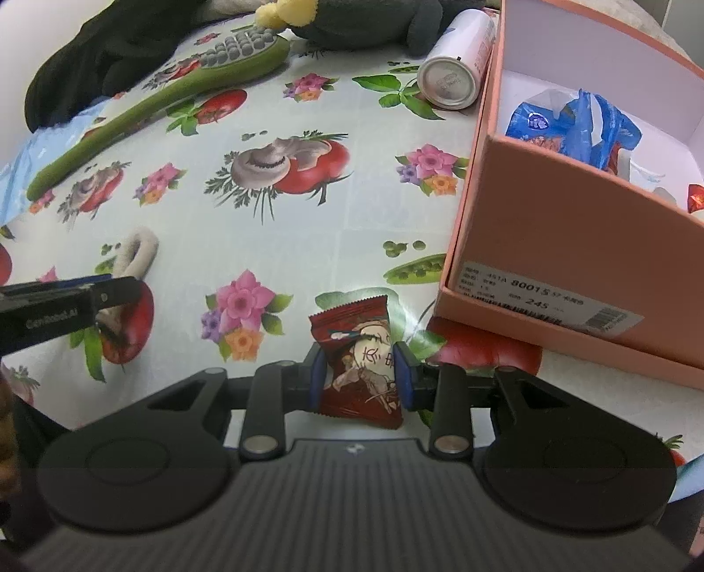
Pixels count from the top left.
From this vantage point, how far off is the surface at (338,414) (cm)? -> From where the picture was taken, the surface at (338,414) is about 14.6 cm away.
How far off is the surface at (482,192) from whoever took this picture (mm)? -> In camera coordinates, the surface at (482,192) has a depth of 94 mm.
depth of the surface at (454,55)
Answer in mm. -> The depth of the surface at (454,55) is 231 mm.
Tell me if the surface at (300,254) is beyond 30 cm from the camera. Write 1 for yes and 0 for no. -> 0
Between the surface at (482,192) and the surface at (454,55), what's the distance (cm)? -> The real-world distance between the surface at (482,192) and the surface at (454,55) is approximately 22.1 cm.
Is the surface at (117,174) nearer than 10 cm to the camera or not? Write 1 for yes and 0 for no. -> 0
